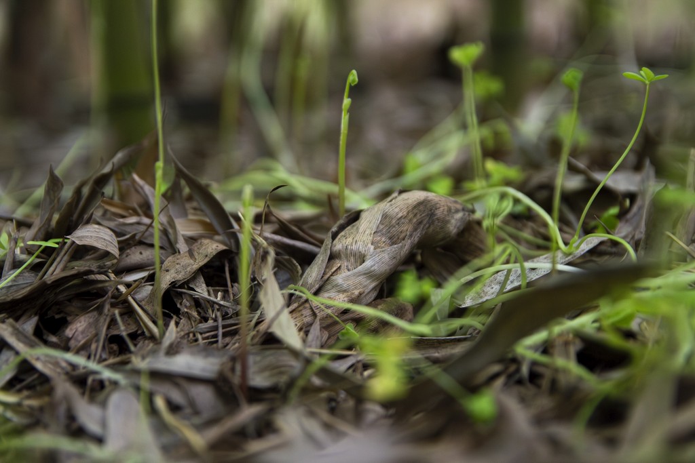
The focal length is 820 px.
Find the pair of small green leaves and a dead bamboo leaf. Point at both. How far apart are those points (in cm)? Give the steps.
Pair of small green leaves: pixel (645, 76), depth ≈ 30.1 cm
Dead bamboo leaf: pixel (525, 323), depth ≈ 24.4 cm
Offset in the image plane ≈ 10.1 cm
Depth offset = 30.1 - 24.4 = 5.7 cm
Total distance = √(offset in the image plane² + depth offset²) = √(10.1² + 5.7²) = 11.6 cm
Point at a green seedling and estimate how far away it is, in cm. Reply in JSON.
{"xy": [567, 145], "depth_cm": 32.3}
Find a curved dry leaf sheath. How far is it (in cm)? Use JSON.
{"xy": [375, 249], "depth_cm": 30.7}
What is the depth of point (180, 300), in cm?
30.7
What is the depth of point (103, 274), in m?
0.308
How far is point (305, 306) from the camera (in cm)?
29.7
